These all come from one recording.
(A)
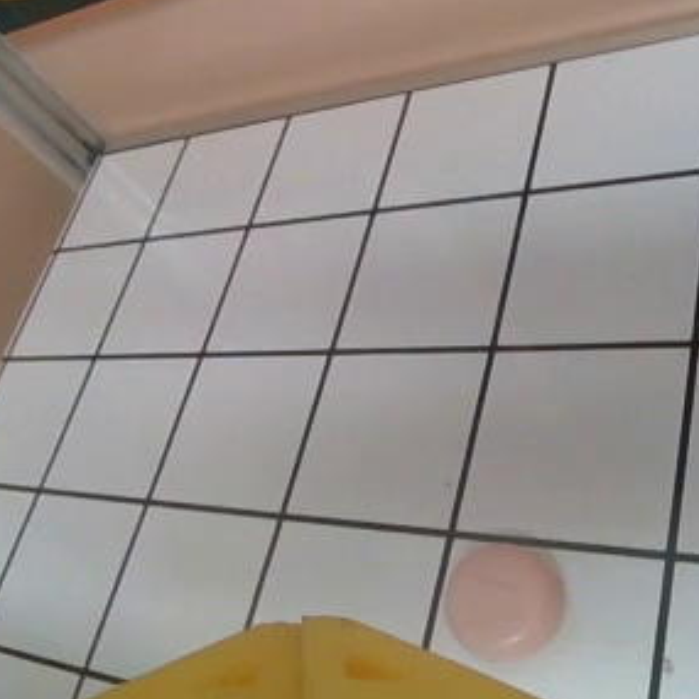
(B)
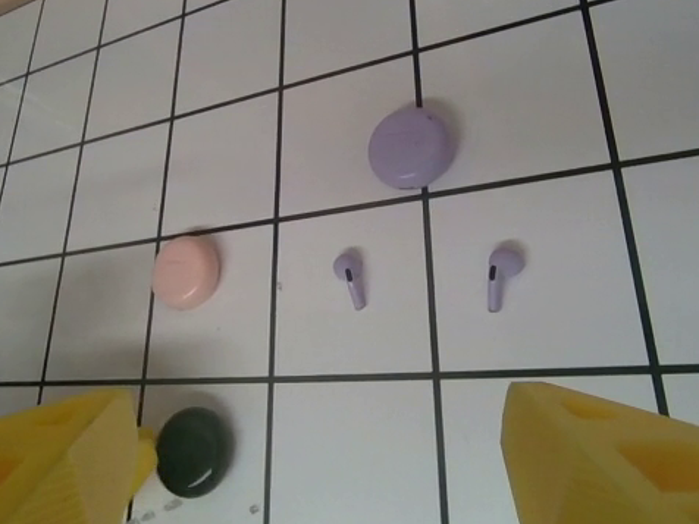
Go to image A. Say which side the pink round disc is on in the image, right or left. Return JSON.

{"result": "right"}

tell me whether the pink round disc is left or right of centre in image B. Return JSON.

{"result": "left"}

